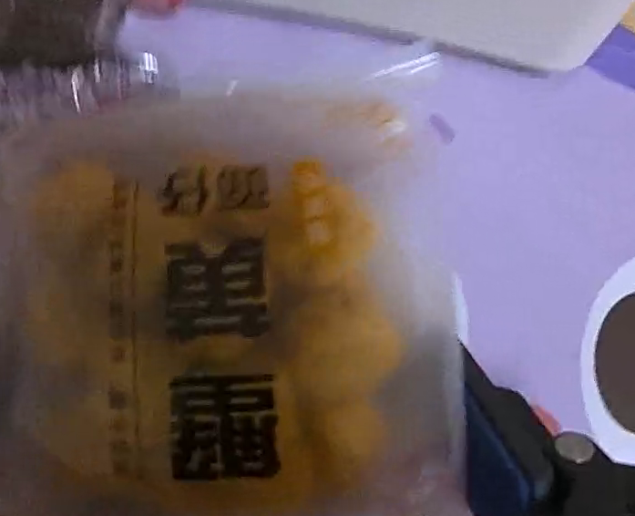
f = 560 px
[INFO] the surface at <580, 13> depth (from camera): 13.0 cm
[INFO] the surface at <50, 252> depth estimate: 9.1 cm
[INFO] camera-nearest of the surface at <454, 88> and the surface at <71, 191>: The surface at <71, 191>
